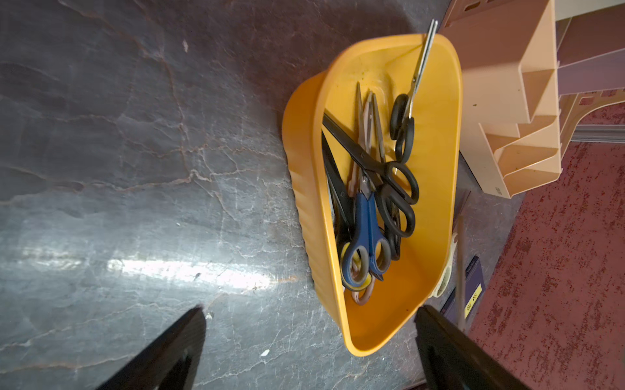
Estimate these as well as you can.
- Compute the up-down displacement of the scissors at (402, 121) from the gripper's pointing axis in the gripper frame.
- Up by 0.053 m.
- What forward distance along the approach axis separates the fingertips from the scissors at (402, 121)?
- Approx. 0.146 m.
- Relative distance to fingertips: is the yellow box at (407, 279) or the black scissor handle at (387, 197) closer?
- The black scissor handle.
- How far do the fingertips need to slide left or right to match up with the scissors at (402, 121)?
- Right by 0.085 m.
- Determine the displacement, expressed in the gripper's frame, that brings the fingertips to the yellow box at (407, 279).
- Right by 0.119 m / down by 0.122 m / forward by 0.132 m.
